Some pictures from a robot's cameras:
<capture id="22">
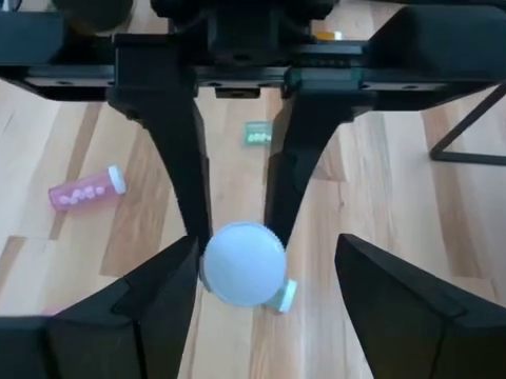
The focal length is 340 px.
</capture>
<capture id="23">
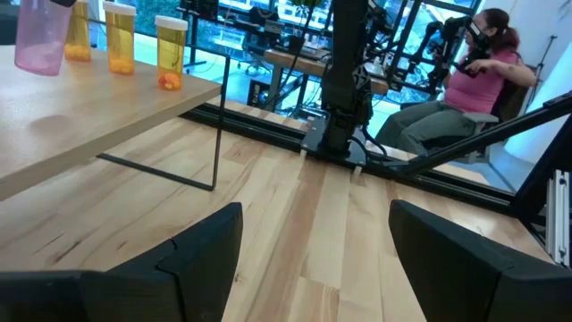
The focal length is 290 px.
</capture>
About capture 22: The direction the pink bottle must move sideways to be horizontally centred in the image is right.
